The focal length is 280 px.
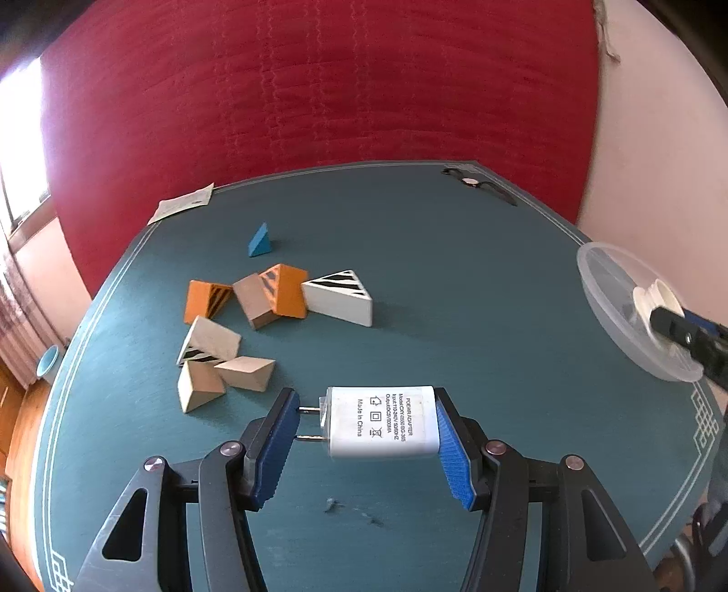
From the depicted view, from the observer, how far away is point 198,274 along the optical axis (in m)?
0.28

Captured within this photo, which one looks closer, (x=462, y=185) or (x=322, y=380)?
(x=322, y=380)

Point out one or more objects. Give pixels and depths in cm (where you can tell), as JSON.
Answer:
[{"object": "blue wedge", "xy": [260, 241], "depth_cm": 29.2}, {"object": "bowl", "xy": [605, 291]}, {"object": "green table", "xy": [455, 283], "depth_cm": 25.9}, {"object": "white power adapter", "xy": [380, 421], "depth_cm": 9.8}, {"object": "paper card", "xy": [179, 205], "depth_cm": 44.8}, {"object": "black watch", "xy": [478, 183], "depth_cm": 44.9}]

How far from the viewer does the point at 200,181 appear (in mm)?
508

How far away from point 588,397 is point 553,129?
2.637 feet

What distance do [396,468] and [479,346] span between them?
0.11 meters

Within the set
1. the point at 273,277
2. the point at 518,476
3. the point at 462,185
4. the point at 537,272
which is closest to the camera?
the point at 518,476

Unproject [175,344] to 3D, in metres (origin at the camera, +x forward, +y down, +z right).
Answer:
(0.212, 0.021, -0.172)

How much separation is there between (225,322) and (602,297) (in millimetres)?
349

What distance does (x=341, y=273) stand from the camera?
224 millimetres

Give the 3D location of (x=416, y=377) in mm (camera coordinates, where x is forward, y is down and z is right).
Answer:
(189, 39, 35)

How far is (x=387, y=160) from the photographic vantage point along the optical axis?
57.3 centimetres

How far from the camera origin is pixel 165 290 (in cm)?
26.9

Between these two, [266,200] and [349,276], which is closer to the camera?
[349,276]

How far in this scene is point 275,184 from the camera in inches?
18.76

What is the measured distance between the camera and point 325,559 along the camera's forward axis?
0.354 feet

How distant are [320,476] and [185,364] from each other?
0.12 meters

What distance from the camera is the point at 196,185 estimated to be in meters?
0.51
